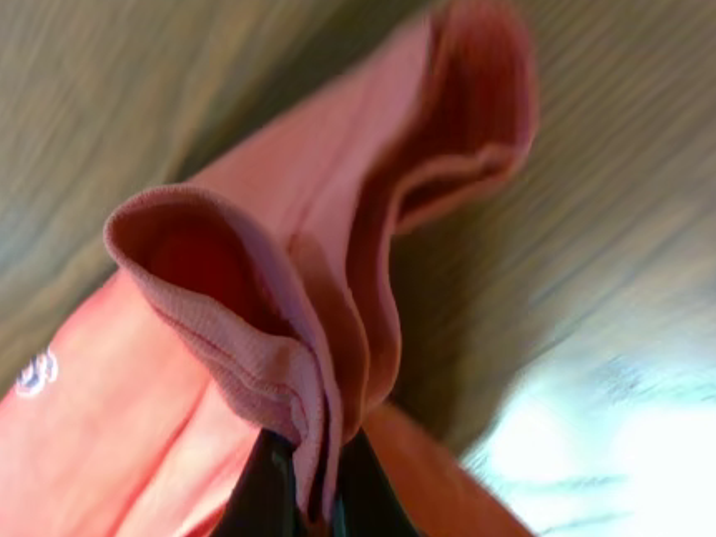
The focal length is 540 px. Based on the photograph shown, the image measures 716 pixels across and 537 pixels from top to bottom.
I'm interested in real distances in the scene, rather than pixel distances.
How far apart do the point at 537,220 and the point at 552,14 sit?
0.244ft

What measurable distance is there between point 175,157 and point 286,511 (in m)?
0.232

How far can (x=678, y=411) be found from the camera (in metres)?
0.215

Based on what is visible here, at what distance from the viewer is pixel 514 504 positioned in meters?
0.246

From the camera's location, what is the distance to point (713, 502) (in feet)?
0.717

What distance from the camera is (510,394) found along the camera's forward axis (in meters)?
0.236

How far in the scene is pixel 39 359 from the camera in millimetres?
331

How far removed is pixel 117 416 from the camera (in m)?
0.316

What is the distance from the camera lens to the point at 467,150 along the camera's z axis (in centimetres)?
21.3

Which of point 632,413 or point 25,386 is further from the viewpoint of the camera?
point 25,386

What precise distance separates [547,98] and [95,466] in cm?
33.1

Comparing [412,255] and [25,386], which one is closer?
[412,255]

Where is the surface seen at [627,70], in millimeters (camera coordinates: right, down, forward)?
(93, -69, 195)

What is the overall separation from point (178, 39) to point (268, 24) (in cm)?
4.9

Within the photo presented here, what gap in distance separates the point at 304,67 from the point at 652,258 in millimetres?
157

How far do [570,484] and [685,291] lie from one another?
93 millimetres

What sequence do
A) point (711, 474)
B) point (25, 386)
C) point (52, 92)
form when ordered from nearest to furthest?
point (711, 474) → point (52, 92) → point (25, 386)

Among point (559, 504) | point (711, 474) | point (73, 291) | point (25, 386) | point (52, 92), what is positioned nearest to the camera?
point (711, 474)

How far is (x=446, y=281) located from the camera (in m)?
0.234

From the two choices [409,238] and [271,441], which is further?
[409,238]

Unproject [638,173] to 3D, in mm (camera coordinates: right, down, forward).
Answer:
(100, -34, 201)

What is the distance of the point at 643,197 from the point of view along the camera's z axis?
7.97 inches

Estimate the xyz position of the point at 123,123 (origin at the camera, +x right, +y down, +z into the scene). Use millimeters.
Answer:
(-123, -76, 272)
